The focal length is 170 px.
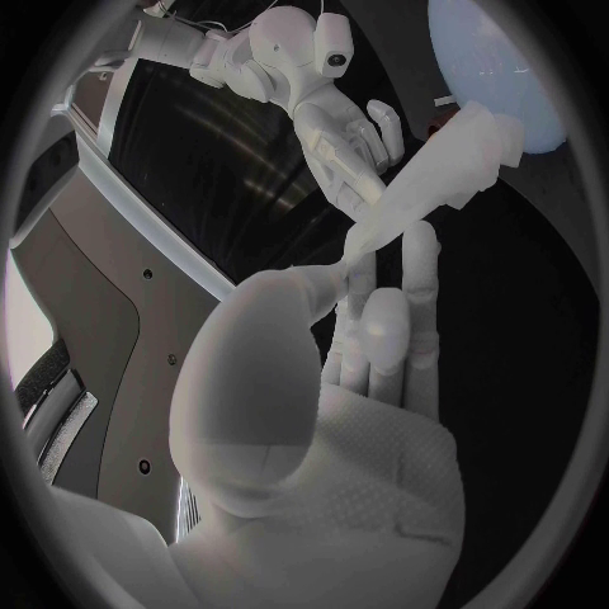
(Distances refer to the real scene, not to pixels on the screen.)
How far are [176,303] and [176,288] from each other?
0.319 ft

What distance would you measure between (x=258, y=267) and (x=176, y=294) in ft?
2.264

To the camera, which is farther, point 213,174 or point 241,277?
point 241,277

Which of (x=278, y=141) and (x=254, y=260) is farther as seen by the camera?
(x=254, y=260)

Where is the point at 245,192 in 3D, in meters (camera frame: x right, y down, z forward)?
(-0.423, -0.637, 1.059)

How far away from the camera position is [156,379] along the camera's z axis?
80.6cm

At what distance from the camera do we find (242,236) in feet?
4.170

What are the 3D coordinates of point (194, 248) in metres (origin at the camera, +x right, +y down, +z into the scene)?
(-0.965, -0.404, 1.278)

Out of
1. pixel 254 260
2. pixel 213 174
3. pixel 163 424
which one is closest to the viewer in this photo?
pixel 163 424

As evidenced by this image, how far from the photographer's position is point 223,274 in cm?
144.9

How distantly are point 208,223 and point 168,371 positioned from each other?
0.924m

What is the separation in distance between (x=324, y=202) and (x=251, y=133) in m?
0.597

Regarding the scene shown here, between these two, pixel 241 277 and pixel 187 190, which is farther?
pixel 241 277

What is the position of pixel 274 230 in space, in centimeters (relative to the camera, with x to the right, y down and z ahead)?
(-23.9, -46.2, 124.4)

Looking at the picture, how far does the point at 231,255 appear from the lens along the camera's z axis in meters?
1.373

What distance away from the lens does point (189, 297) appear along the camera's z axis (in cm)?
114.4

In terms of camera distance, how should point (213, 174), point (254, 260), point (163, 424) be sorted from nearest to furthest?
1. point (163, 424)
2. point (213, 174)
3. point (254, 260)

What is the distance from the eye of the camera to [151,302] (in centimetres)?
89.7

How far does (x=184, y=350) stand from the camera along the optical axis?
40.07 inches

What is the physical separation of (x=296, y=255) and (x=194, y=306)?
0.842m

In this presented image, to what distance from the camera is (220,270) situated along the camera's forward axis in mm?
1430

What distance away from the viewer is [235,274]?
1.495 meters

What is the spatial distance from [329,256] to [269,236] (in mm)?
561
